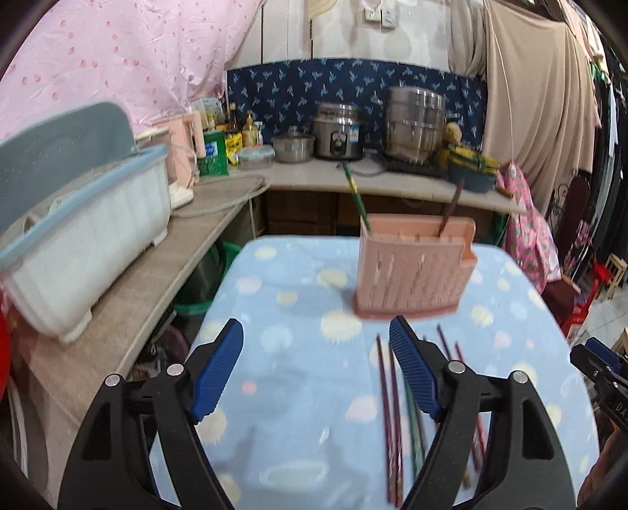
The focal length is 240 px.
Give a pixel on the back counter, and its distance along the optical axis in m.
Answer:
(393, 184), 0.788 m

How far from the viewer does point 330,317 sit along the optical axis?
0.365m

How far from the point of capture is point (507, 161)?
0.940m

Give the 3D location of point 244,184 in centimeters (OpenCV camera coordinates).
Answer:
(-21.2, -21.3, 69.0)

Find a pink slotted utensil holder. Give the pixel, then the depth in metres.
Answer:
[414,267], 0.300 metres

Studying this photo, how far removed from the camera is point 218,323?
1.143 ft

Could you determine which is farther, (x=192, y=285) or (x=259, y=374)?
(x=192, y=285)

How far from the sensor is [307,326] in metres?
0.350

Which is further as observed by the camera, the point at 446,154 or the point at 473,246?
the point at 446,154

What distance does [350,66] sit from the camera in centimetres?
94.2

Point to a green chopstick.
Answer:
(355, 196)

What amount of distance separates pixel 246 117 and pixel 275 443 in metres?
1.274

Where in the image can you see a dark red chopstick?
[451,206]

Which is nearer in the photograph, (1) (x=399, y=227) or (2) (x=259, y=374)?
(2) (x=259, y=374)

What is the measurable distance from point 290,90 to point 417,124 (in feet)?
2.290

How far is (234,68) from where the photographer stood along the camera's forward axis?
39.56 inches

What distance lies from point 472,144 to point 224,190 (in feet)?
3.994

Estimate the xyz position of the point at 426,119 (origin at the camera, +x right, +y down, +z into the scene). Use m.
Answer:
(0.440, -0.531, 0.765)

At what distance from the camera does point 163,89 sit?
58.2 centimetres

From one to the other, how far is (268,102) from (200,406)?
1388 millimetres

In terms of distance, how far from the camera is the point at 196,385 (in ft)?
0.216
